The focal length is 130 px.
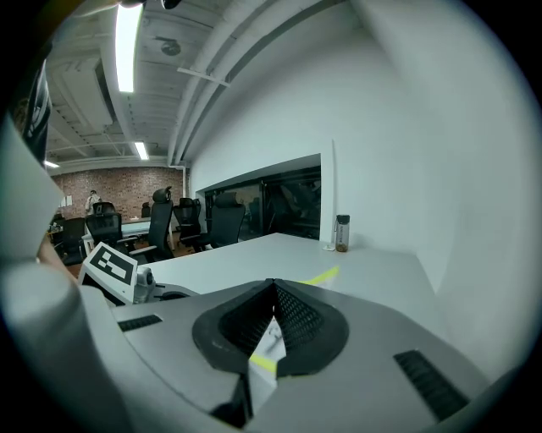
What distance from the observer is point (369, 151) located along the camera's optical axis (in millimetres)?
584

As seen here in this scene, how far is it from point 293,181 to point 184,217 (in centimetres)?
189.5

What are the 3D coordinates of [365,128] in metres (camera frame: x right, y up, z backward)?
(0.542, 0.518, -0.571)

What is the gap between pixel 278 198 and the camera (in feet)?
5.113

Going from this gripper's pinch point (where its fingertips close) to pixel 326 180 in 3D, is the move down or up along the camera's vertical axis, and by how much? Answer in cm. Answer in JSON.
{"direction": "up", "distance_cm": 28.9}

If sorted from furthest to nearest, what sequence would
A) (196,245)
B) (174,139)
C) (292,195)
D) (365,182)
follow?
(174,139)
(196,245)
(292,195)
(365,182)

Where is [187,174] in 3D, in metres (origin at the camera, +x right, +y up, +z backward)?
(-2.881, 1.409, -3.714)

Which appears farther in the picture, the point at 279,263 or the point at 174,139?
the point at 174,139

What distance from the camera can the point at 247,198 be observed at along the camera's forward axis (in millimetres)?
1956

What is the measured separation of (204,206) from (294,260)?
11.618 ft

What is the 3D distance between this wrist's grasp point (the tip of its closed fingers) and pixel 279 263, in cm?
47.4

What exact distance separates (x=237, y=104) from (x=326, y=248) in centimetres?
213.5

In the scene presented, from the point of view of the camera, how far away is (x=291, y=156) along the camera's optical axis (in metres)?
0.968

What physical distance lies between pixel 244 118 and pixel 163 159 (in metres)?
3.619

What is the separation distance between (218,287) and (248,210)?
1.643 meters

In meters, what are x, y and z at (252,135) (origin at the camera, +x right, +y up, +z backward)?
(-0.232, 0.905, -1.284)

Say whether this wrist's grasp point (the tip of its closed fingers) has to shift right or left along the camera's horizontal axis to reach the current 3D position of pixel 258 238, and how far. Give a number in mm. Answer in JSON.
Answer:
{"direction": "left", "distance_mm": 107}

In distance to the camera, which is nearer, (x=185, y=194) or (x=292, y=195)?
(x=292, y=195)

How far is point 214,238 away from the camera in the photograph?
1557 millimetres

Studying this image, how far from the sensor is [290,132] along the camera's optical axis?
94.4 cm

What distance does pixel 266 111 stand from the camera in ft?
3.618

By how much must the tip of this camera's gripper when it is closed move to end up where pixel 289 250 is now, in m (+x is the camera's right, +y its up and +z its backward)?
(0.095, -0.141, -0.600)

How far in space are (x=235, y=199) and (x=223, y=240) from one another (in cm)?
53.3

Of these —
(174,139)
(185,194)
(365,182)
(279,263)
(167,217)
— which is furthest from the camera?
(185,194)

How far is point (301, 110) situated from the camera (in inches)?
33.29

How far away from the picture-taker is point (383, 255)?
50.6cm
